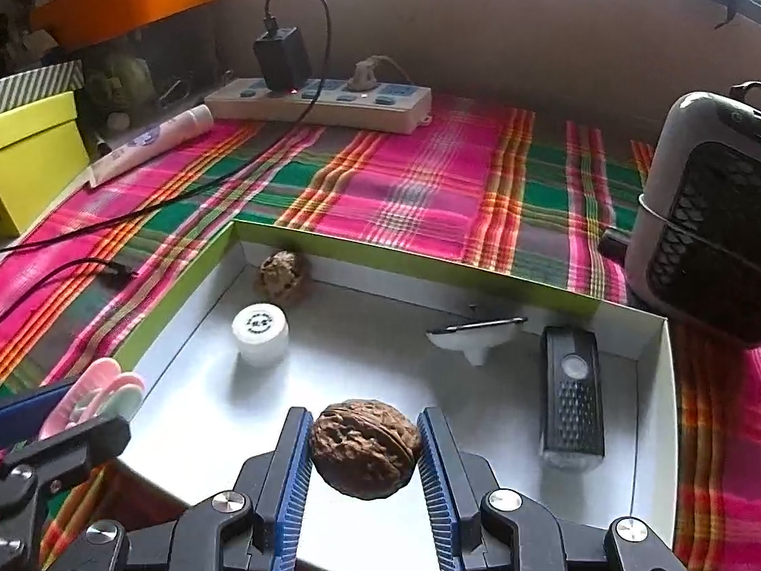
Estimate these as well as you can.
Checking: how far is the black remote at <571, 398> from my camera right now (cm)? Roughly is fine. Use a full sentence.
Measured from the camera, the black remote at <571, 398> is 16 cm away.
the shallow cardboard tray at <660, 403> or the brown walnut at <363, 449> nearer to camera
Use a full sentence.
Depth-wise, of the shallow cardboard tray at <660, 403> and the brown walnut at <363, 449>, the nearer is the brown walnut.
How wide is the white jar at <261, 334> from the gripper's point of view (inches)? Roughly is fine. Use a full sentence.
The span of the white jar at <261, 334> from edge to edge is 1 in.
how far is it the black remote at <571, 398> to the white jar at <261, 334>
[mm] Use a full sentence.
distance from the black remote at <571, 398> to the white jar at <261, 334> is roughly 142 mm
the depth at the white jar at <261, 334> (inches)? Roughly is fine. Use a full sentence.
The z-distance from the camera to the white jar at <261, 334> is 8 in.
